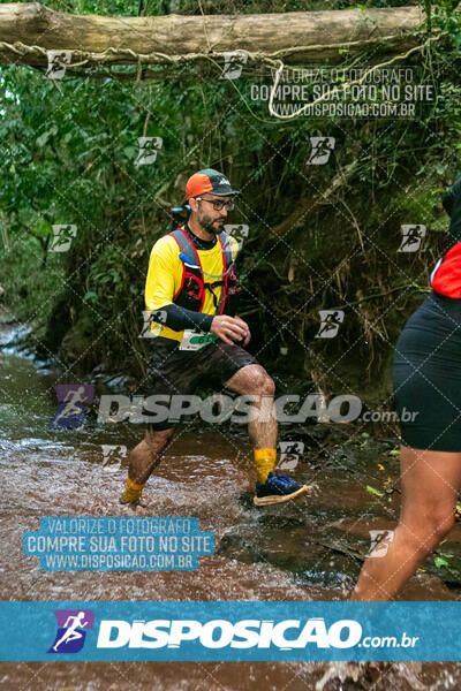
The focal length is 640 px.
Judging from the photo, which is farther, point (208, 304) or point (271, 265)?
point (271, 265)

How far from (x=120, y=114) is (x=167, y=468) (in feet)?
14.2

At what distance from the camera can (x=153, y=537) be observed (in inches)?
159

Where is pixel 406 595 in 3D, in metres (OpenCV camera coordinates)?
(0.89, 1.26, 3.23)

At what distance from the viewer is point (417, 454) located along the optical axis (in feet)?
7.39

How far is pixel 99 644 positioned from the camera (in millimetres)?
2881

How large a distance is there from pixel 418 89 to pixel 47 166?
205 inches

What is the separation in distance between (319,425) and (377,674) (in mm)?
3808

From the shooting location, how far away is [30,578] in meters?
3.46

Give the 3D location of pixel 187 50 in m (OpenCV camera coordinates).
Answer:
(-0.39, -2.67, 5.78)

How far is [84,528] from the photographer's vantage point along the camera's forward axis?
4.18 m

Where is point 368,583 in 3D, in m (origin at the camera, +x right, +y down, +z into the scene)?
(0.52, 0.91, 2.44)

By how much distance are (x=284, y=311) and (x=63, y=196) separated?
3.70m

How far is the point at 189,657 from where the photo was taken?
9.27ft

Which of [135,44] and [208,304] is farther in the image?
[135,44]

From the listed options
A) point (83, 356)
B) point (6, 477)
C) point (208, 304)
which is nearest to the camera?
point (208, 304)

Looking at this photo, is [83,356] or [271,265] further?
[83,356]

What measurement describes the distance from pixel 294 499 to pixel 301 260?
3110mm

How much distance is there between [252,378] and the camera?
159 inches

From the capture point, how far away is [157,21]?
5770 millimetres

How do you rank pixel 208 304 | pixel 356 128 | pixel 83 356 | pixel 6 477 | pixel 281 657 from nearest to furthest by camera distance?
pixel 281 657 < pixel 208 304 < pixel 6 477 < pixel 356 128 < pixel 83 356

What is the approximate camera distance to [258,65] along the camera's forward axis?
5734 mm

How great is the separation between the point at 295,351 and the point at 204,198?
319 cm
